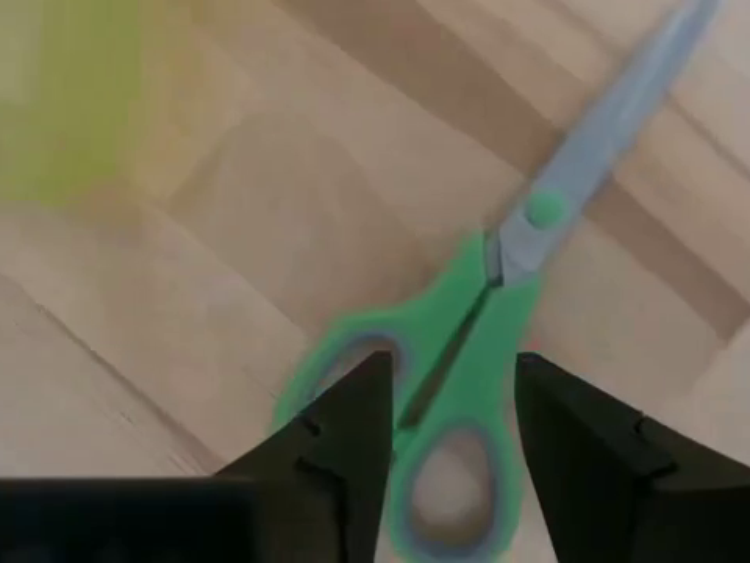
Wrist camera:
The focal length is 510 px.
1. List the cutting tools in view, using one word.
Scissors
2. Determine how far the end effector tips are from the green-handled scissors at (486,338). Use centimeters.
3cm from the fingertips.
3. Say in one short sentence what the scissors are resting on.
The scissors are on a wooden surface.
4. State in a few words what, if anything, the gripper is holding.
Nothing; its jaws are open
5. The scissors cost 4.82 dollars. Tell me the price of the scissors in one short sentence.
The scissors cost 4.82 dollars.
